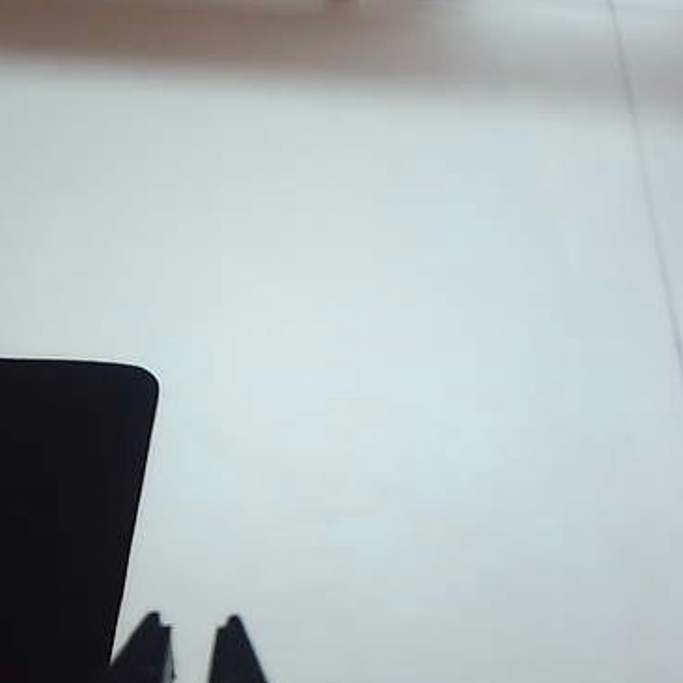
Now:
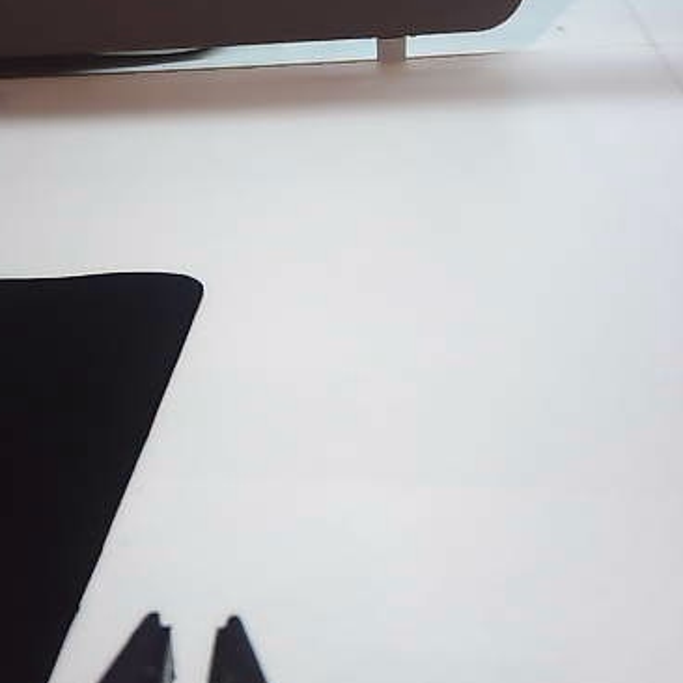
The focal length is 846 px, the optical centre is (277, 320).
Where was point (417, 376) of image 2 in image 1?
[360, 531]
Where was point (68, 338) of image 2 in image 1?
[32, 460]
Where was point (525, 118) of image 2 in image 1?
[474, 127]
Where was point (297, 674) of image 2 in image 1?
out of view
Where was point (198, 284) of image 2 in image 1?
[153, 379]
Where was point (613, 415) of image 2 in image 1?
[521, 593]
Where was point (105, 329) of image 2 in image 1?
[67, 449]
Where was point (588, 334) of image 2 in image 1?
[509, 484]
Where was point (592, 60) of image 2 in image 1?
[548, 26]
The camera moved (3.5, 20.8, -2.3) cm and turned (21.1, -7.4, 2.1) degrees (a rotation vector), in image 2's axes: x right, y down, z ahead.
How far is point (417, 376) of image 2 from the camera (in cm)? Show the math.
In image 1: (360, 531)
Lens distortion: small
With the camera's turn undone = (360, 531) rotated by (-21.1, 7.4, -2.1) degrees = (516, 920)
Disparity in y = 920 - 376 = 544 px
Pixels from centre = 920 - 320 = 600 px
Depth = (focal length · move down - pixels from centre · move ahead) / disparity = (846 · 20.8 - 600 · (-2.3)) / 544 = (17596.8 - (-1380)) / 544 = 18976.8 / 544 = 34.9 cm
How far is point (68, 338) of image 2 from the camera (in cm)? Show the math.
In image 1: (32, 460)
Lens distortion: small
With the camera's turn undone = (32, 460) rotated by (-21.1, 7.4, -2.1) degrees = (134, 817)
Disparity in y = 817 - 338 = 479 px
Pixels from centre = 817 - 320 = 497 px
Depth = (focal length · move down - pixels from centre · move ahead) / disparity = (846 · 20.8 - 497 · (-2.3)) / 479 = (17596.8 - (-1143.1)) / 479 = 18739.9 / 479 = 39.1 cm
